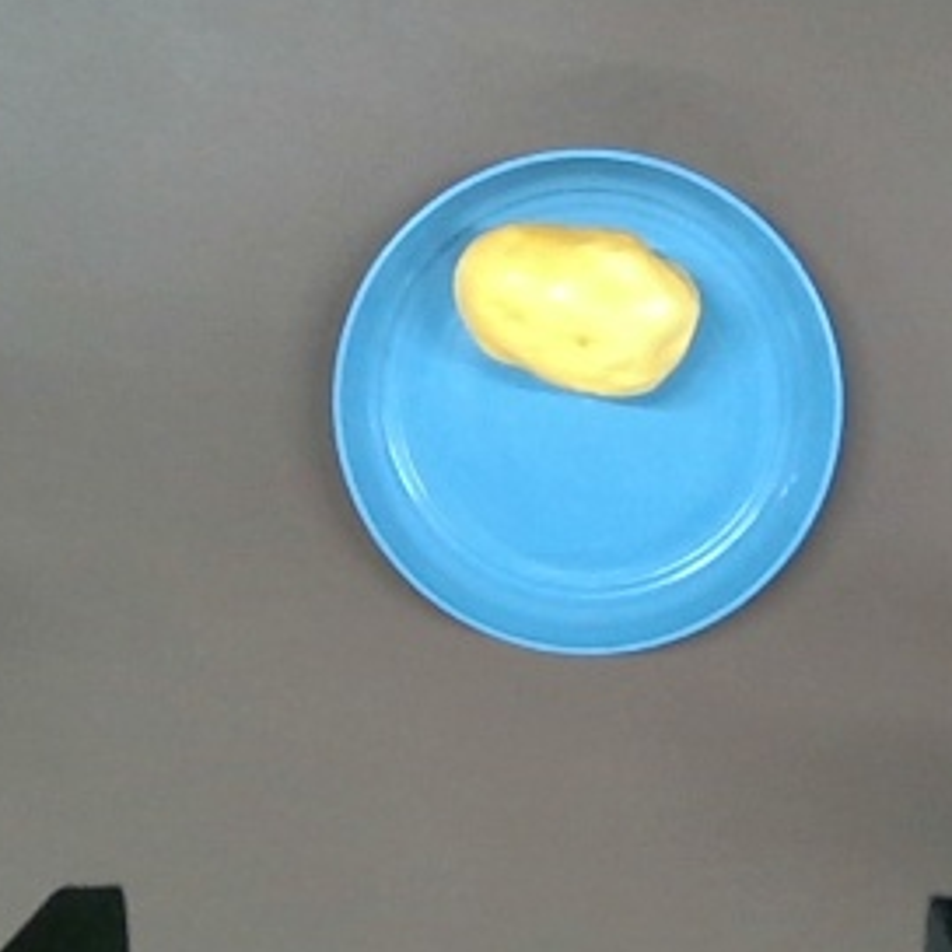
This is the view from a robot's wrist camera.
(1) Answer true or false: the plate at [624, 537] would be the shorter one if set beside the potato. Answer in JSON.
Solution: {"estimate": "false"}
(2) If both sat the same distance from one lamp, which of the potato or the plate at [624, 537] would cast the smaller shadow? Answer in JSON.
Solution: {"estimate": "the potato"}
